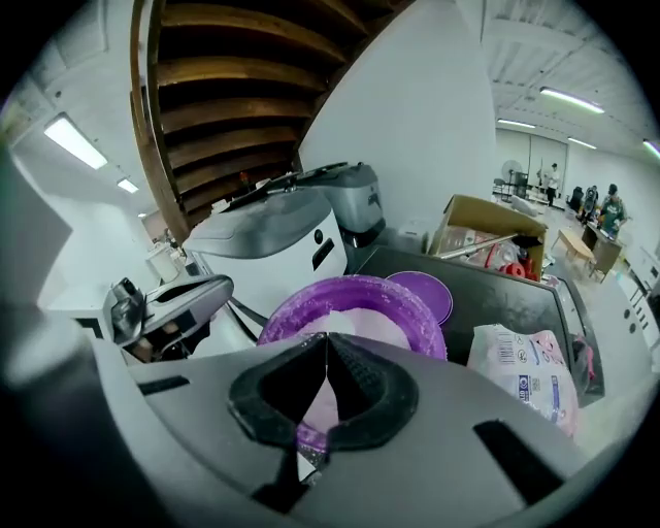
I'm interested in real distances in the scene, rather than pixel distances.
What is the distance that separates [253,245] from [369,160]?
4.057 ft

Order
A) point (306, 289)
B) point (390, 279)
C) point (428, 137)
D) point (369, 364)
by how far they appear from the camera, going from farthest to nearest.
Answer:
point (428, 137), point (390, 279), point (306, 289), point (369, 364)

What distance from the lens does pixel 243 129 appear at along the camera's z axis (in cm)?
91.8

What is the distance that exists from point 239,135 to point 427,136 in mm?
1385

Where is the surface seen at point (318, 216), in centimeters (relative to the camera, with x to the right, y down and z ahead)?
(-3.8, -13.9, 52.0)

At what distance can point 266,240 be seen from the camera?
38.2 centimetres

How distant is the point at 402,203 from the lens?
4.119 feet

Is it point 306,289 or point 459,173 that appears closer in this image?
point 306,289

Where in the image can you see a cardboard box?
(484, 234)

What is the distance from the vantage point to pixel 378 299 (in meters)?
0.171

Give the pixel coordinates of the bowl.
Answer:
(356, 302)

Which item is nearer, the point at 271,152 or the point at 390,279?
the point at 390,279

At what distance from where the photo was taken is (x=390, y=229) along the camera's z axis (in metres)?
1.412

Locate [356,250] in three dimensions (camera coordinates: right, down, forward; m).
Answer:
(0.172, -0.044, 0.979)

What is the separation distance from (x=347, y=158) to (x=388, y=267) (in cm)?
123.3

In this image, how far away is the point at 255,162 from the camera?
1.283 m

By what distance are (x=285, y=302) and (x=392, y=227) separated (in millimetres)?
1489

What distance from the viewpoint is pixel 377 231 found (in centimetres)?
112.8

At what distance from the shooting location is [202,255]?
412mm
